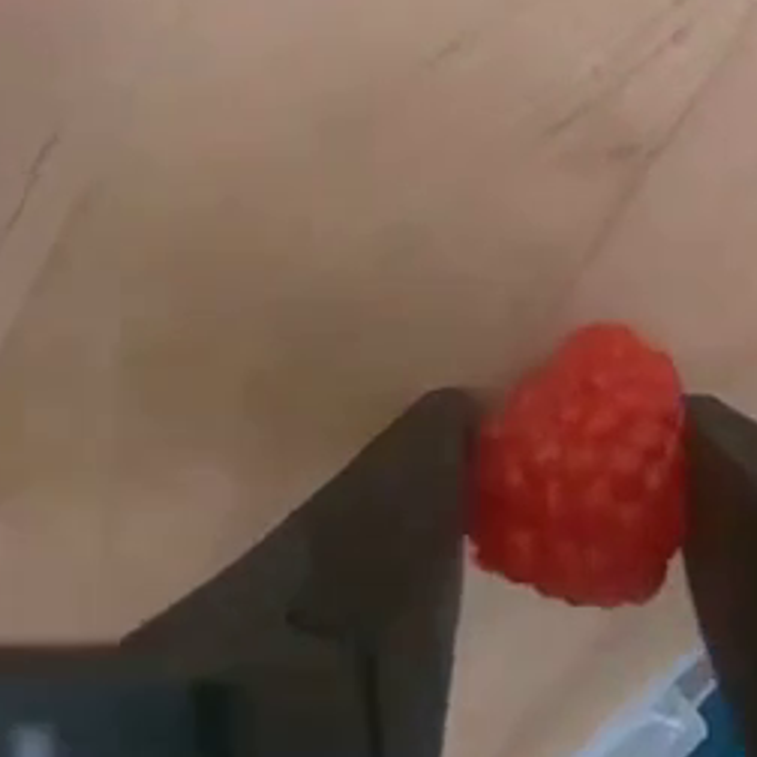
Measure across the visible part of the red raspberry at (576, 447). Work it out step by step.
Physical size ≈ 2.8 cm
Endpoints: (576, 331), (576, 602)
Size in pixels = 602 − 331 = 271 px
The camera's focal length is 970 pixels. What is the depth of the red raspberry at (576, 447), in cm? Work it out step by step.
Depth = focal length × physical size ÷ size in pixels = 970 × 2.8 ÷ 271 = 10.0 cm
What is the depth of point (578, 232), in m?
0.100
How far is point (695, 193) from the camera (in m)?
0.100
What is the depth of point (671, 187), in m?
0.100
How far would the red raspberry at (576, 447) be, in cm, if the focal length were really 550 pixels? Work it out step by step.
Depth = focal length × physical size ÷ size in pixels = 550 × 2.8 ÷ 271 = 5.7 cm
